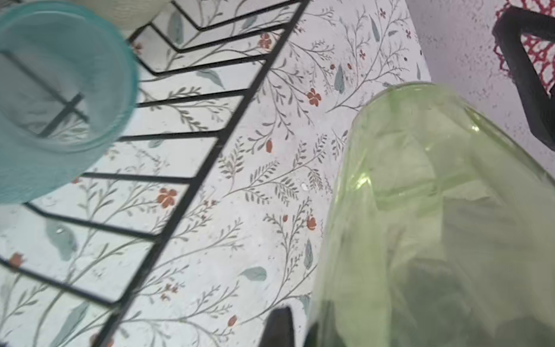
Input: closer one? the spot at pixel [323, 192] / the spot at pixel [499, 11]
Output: the spot at pixel [323, 192]
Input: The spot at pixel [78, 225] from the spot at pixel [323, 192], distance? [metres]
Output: 0.215 m
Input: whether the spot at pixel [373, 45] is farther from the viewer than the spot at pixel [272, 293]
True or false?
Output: true
